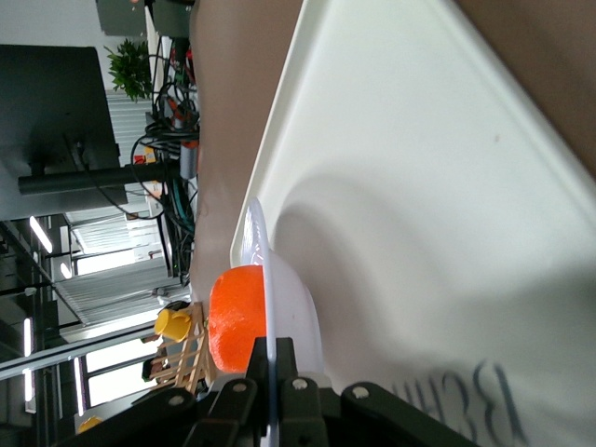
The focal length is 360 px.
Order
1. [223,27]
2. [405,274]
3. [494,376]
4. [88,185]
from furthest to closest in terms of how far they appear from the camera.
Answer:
[88,185]
[223,27]
[405,274]
[494,376]

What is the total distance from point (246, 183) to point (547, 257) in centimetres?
30.9

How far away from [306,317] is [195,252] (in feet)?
2.476

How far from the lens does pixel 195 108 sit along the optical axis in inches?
23.28

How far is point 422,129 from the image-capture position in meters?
0.135

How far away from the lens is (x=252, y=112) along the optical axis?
0.320 metres

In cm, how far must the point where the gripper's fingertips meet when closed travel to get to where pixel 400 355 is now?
6.0

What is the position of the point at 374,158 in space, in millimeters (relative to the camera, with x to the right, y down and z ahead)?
(34, -30, 165)

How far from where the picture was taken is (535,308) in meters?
0.106

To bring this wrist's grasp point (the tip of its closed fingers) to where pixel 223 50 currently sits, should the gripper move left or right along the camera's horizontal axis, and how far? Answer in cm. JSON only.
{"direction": "left", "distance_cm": 6.8}

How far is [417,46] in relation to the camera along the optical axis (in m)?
0.129

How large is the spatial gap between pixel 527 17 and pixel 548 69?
1.6cm

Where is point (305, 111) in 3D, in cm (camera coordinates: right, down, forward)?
(0.3, -6.9, 21.7)

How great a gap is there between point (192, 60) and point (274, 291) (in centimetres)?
50.2

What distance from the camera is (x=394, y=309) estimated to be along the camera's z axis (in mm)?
171

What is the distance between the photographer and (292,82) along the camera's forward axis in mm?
217

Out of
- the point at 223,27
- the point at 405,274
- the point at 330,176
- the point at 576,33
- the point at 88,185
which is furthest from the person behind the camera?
the point at 88,185

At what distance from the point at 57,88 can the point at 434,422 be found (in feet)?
2.721

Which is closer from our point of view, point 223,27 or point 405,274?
point 405,274

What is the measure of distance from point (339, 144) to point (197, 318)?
2.859 feet

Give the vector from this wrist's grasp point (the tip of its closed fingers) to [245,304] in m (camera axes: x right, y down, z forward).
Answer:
(-0.021, -0.013, 0.048)

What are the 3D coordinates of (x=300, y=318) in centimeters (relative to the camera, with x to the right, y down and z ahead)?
(0.0, 4.5, 17.6)

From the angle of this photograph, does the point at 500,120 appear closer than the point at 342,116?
Yes

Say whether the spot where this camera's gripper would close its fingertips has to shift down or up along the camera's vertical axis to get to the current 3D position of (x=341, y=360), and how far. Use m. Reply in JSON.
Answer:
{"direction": "down", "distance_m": 0.028}

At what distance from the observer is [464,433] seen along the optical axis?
14.1 cm

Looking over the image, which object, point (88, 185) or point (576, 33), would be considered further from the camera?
point (88, 185)

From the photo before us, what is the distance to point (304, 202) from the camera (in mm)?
242
